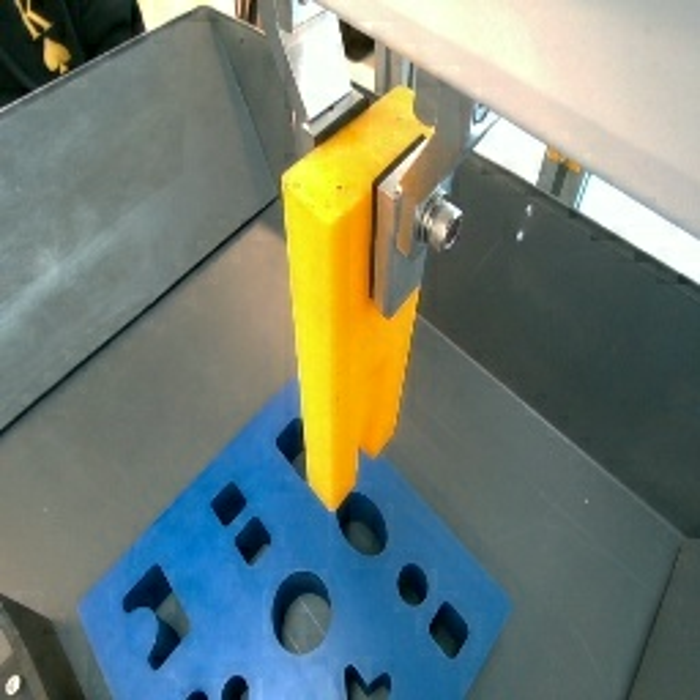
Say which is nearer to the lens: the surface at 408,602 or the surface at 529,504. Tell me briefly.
The surface at 408,602.

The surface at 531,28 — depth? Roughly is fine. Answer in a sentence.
It's roughly 0.06 m from the lens.

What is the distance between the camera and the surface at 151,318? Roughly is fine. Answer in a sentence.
I'd estimate 0.50 m.

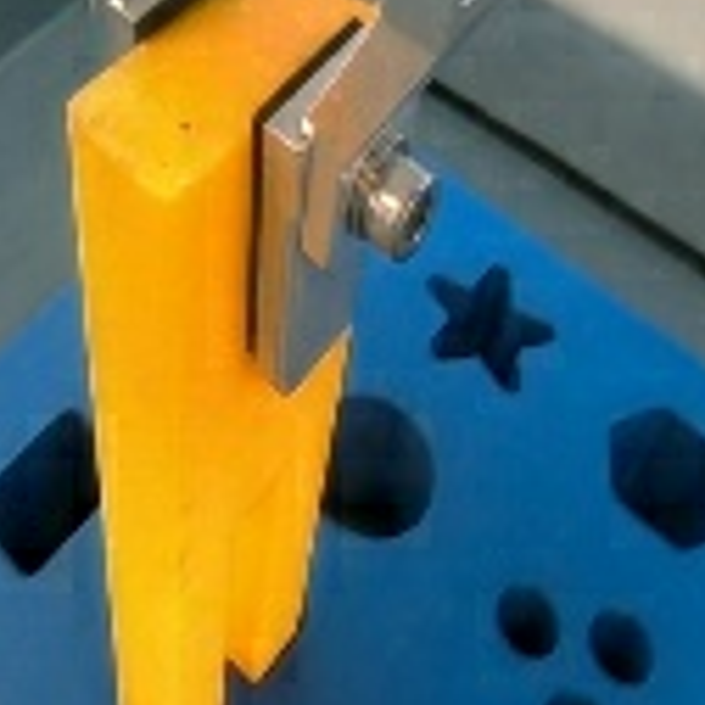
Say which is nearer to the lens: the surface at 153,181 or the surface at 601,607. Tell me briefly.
The surface at 153,181.

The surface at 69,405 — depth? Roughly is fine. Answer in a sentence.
It's roughly 0.27 m from the lens.

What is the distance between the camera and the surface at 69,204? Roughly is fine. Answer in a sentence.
I'd estimate 0.39 m.

